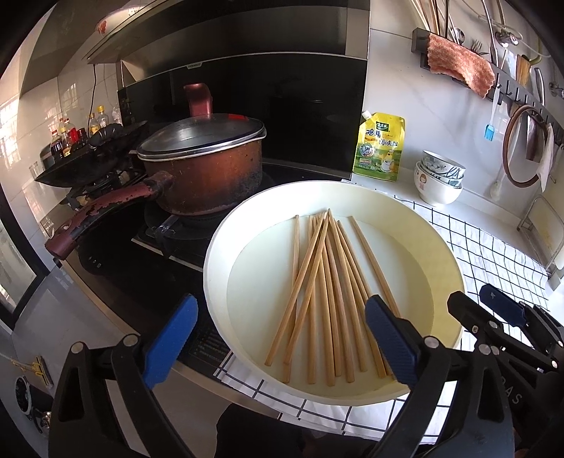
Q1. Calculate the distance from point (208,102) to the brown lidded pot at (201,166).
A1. about 15.9 cm

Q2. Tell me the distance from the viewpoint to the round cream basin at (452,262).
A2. about 20.4 cm

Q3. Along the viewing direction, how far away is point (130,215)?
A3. about 38.3 cm

